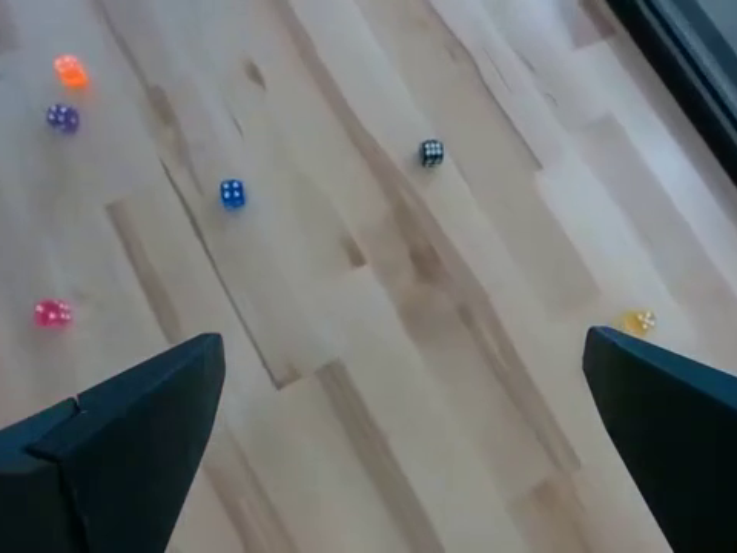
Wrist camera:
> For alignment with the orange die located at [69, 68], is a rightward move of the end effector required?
no
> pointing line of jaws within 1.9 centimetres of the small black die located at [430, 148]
no
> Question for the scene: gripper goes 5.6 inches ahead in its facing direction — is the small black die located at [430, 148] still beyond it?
yes
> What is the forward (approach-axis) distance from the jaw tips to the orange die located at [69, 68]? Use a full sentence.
The fingertips would draw level with the orange die located at [69, 68] after a forward move of 25.3 centimetres.
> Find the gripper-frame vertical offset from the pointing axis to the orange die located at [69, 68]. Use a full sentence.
For the arm to point straight at the orange die located at [69, 68], its up/down shift in gripper coordinates is 6.7 centimetres up.
